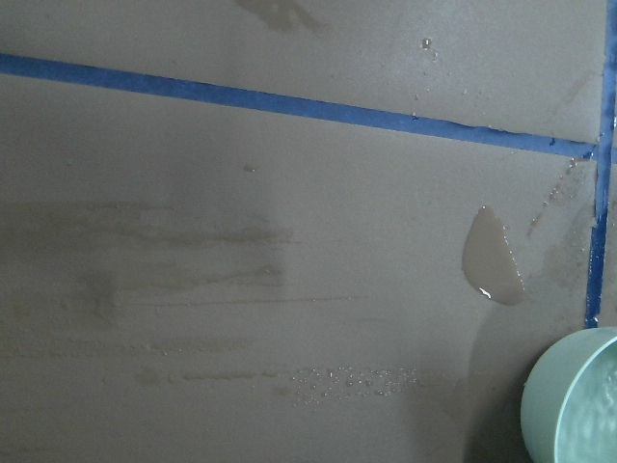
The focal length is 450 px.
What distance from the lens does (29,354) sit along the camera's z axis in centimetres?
21.7

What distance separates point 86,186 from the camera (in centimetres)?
22.2

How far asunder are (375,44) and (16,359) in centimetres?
24.6

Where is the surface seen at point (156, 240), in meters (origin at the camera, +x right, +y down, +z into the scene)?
(-0.078, 0.003, 0.229)

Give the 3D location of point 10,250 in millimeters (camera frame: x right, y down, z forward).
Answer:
(-144, 8, 216)

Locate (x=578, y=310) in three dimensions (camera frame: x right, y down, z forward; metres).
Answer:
(0.165, 0.046, 0.274)

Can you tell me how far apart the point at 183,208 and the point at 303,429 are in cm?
13.4

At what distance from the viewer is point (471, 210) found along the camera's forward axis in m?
0.261

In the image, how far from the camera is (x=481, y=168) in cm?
26.2

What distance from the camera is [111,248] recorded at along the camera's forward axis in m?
0.225

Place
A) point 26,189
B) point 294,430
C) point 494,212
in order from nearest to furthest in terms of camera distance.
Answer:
point 26,189 < point 294,430 < point 494,212

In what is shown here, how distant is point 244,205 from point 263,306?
0.054 meters

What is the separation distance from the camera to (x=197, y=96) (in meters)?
0.232

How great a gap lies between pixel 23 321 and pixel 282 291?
0.417ft

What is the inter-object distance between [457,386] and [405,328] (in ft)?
0.154

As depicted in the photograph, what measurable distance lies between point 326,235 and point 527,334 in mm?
136

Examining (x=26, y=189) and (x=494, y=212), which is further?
(x=494, y=212)

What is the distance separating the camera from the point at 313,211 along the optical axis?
0.799 feet

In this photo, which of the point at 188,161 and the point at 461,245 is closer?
the point at 188,161

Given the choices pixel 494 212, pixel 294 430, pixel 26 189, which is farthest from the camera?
pixel 494 212

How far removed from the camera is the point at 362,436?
9.77 inches

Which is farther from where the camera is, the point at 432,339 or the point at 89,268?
the point at 432,339

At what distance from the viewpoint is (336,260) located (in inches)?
9.69
